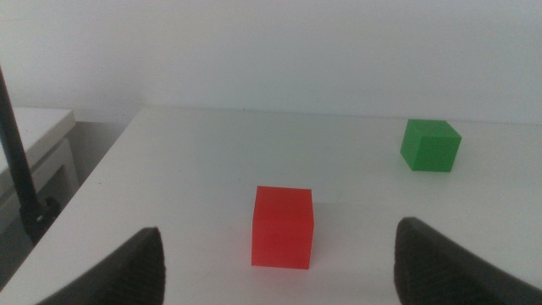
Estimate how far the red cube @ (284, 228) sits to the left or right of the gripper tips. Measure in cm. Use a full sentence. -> The off-center distance of the red cube @ (284, 228) from the gripper centerline is 0.8 cm right.
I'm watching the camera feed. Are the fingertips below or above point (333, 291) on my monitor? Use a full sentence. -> In the picture, the fingertips are above point (333, 291).
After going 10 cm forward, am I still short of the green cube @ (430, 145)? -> yes
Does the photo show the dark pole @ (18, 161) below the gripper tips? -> No.
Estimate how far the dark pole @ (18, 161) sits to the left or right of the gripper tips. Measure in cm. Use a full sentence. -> The horizontal offset in the image from the tool tip to the dark pole @ (18, 161) is 28.4 cm left.
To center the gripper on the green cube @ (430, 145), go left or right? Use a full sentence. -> The lateral correction needed for the green cube @ (430, 145) is to the right.
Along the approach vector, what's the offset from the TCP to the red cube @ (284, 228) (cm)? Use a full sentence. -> Looking down the gripper's axis, the fingertips are behind the red cube @ (284, 228) by 18.0 cm.
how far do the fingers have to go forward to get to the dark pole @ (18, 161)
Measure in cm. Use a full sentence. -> Depth-wise, along the approach, the dark pole @ (18, 161) lies in front of the fingers by 29.7 cm.
